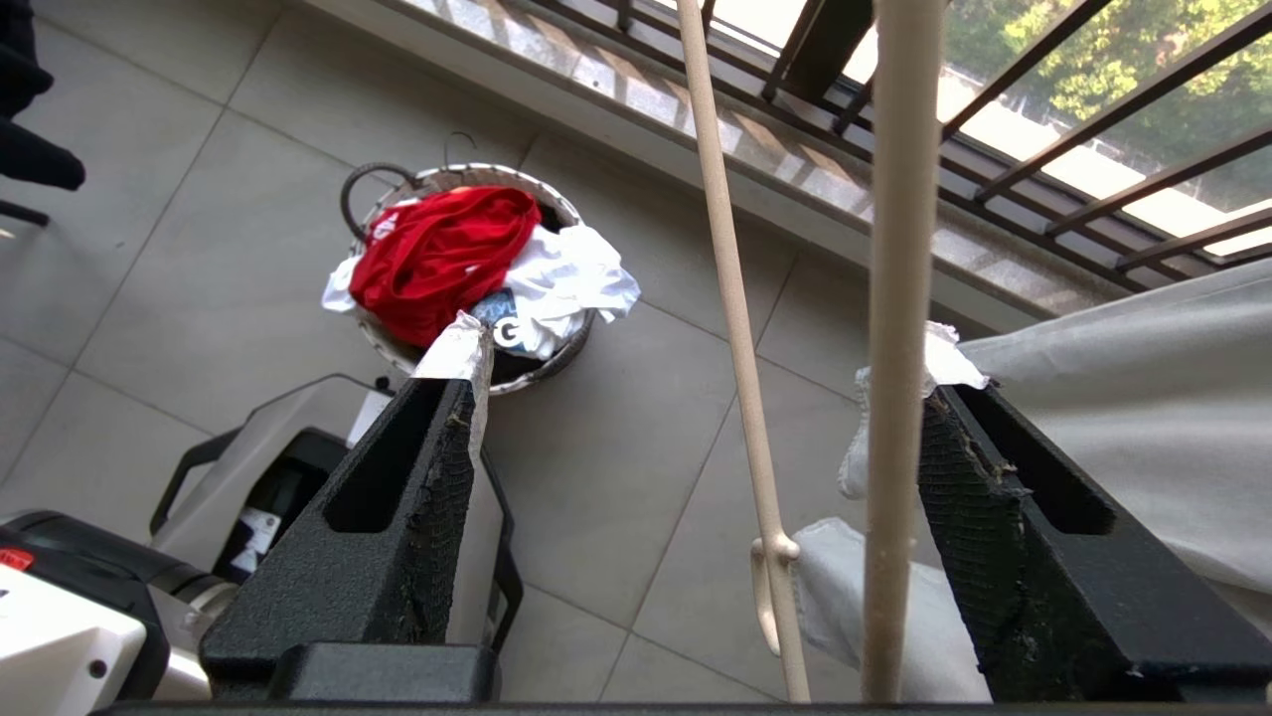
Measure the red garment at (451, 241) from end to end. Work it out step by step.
True span ~ 27.3 cm
Edge pixels: (368, 309), (515, 189)
Span in pixels = sqrt((515 - 368)**2 + (309 - 189)**2) = 190 px
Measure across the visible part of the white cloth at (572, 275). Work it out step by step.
True span ~ 17.2 cm
Edge pixels: (516, 306), (617, 252)
Span in pixels = sqrt((617 - 516)**2 + (306 - 252)**2) = 115 px
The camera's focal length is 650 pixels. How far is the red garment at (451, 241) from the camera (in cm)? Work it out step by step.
Distance = focal length * true span / span in pixels = 650 * 27.3 / 190 = 93.4 cm
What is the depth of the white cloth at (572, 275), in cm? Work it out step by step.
Distance = focal length * true span / span in pixels = 650 * 17.2 / 115 = 97.2 cm
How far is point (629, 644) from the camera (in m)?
1.277
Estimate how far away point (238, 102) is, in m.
1.345
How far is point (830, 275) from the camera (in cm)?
134.8
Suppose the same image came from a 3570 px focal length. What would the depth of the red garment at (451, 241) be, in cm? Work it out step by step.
Distance = focal length * true span / span in pixels = 3570 * 27.3 / 190 = 513.0 cm
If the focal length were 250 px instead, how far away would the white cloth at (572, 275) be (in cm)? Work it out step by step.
Distance = focal length * true span / span in pixels = 250 * 17.2 / 115 = 37.4 cm
